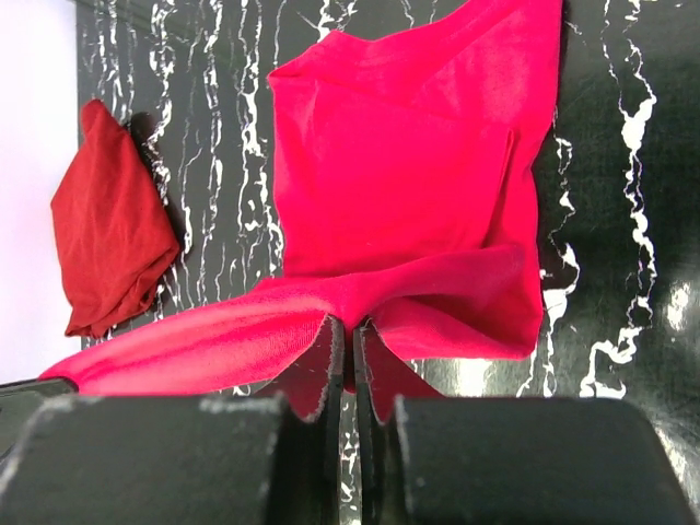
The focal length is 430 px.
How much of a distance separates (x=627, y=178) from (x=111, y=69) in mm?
635

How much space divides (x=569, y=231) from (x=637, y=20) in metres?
0.120

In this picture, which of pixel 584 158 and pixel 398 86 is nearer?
pixel 584 158

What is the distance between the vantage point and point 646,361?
0.237m

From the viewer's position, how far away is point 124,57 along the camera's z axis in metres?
0.560

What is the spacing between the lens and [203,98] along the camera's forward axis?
1.516ft

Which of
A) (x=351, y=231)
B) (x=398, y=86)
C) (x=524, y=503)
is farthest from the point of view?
(x=351, y=231)

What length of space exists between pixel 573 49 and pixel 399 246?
16.4 centimetres

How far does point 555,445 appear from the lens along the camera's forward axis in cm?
3.2

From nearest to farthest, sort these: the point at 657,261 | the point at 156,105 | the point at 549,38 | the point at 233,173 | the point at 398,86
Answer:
1. the point at 657,261
2. the point at 549,38
3. the point at 398,86
4. the point at 233,173
5. the point at 156,105

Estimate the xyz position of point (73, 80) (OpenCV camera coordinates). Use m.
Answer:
(-0.430, -0.286, 0.649)

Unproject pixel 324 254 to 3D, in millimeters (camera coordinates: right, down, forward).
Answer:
(-25, -11, 360)

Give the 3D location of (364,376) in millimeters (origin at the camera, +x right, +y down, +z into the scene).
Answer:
(2, 23, 91)

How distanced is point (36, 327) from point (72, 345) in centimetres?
5.9

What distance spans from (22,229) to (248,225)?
17.79 inches

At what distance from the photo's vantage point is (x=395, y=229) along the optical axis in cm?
32.0

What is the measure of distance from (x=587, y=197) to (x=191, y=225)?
39.6 cm

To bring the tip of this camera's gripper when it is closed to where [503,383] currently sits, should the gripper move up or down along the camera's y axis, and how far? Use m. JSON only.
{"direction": "down", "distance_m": 0.058}

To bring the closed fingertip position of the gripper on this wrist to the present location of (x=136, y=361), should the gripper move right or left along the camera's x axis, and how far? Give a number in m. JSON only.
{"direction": "left", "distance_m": 0.122}

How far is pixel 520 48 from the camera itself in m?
0.263

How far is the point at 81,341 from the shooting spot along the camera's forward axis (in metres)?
0.665

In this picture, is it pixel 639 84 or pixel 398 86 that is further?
pixel 398 86

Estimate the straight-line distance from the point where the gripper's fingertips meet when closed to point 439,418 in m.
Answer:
0.112

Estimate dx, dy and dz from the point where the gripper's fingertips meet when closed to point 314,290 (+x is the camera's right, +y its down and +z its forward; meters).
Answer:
(-0.013, -0.011, 0.014)

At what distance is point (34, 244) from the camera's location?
2.140 ft

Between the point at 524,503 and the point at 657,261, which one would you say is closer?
the point at 524,503

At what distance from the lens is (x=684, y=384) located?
0.228 metres
